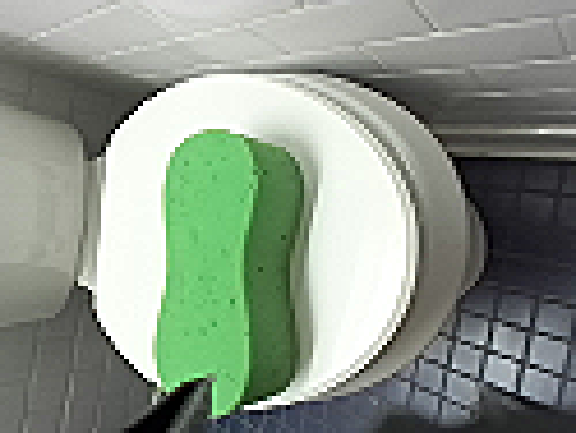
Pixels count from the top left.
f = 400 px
Q: which is nearer, the spot at x=472, y=149 or the toilet lid at pixel x=380, y=218
A: the toilet lid at pixel x=380, y=218
Q: From the camera, how far is the spot at x=80, y=347?
A: 85.7 centimetres
Q: Distance of the spot at x=223, y=25 relative to the toilet lid at pixel x=380, y=218?
A: 25.1 centimetres
